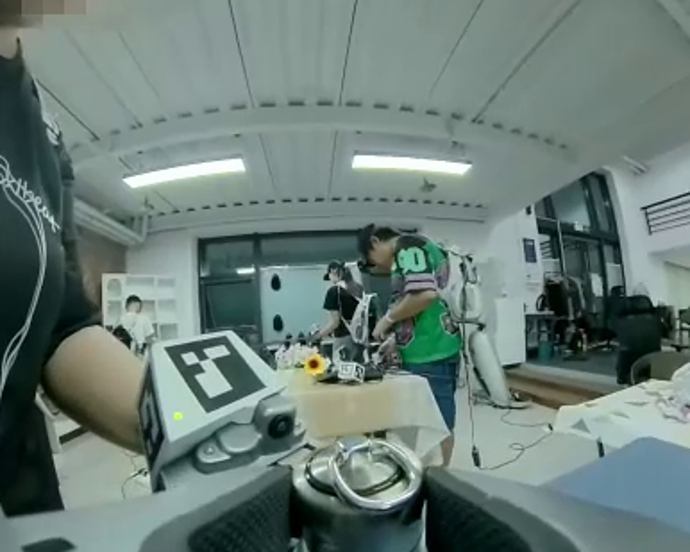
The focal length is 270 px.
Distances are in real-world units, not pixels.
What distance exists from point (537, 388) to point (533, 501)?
3.466 metres

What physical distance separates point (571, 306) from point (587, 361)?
1.329 m

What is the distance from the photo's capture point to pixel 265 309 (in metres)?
4.121

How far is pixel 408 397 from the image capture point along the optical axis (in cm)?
94.4

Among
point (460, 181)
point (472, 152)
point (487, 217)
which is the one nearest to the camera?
point (472, 152)

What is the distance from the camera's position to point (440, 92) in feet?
6.790

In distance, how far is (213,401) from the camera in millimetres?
133

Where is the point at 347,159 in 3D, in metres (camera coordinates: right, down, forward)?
(0.024, -1.333, 3.087)

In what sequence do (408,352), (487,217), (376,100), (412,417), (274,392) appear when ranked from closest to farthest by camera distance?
1. (274,392)
2. (412,417)
3. (408,352)
4. (376,100)
5. (487,217)

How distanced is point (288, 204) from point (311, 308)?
1605 millimetres

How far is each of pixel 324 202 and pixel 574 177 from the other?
335.1 centimetres

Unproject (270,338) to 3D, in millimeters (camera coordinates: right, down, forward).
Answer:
(-1166, 945, 4052)

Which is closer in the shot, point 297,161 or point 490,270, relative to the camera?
point 297,161

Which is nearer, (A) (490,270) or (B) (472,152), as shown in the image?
(B) (472,152)

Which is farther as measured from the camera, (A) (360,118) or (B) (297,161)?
(B) (297,161)

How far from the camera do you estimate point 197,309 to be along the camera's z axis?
3.821 meters

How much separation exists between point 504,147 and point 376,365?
2.624 m

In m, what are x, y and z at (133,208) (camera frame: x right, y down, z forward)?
(-2.971, -1.091, 3.367)

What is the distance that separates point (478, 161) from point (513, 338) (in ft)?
8.090

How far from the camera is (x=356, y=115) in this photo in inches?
88.85

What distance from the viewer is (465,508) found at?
5.4 cm

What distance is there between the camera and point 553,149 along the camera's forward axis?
2.503 meters

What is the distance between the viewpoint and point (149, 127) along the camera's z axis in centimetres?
206.7
